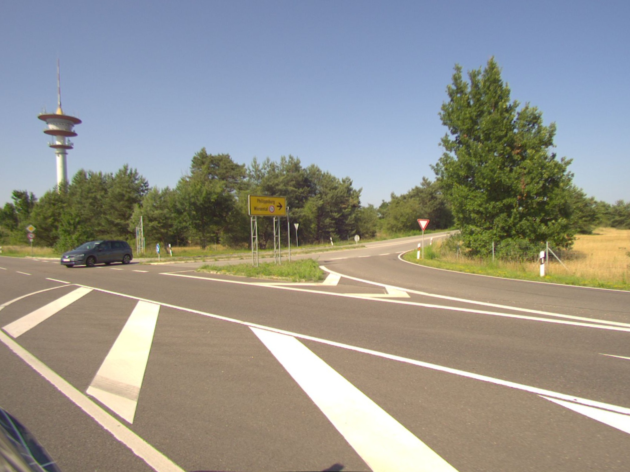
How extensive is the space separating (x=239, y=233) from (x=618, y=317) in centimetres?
4052

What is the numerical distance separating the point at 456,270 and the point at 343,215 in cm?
4360

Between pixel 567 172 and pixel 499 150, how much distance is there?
11.1ft

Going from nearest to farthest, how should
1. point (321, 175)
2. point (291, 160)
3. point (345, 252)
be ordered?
point (345, 252)
point (291, 160)
point (321, 175)

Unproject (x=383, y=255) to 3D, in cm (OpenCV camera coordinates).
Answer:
(550, 148, 3121)

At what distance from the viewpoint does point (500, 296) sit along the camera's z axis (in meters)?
9.76

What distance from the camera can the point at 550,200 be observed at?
19.4m

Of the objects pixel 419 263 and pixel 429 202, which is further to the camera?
pixel 429 202

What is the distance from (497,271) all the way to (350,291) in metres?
8.49

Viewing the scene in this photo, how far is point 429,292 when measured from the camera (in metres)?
10.7

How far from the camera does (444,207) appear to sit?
2746 inches

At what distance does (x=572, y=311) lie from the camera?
760cm

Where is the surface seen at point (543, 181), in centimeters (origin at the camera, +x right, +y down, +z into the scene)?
(1172, -274, 1972)

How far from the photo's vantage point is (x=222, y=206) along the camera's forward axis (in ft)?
127

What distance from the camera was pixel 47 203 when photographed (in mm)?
55667

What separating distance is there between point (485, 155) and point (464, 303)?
492 inches

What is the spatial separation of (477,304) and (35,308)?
987 cm

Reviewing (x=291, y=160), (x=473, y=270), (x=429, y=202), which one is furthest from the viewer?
(x=429, y=202)

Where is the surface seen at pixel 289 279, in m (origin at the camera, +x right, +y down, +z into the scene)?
(-0.86, 1.49, 13.76)

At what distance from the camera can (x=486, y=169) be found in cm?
1831

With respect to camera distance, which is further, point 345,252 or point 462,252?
point 345,252

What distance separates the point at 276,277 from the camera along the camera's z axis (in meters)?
14.4

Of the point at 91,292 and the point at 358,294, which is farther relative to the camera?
the point at 91,292
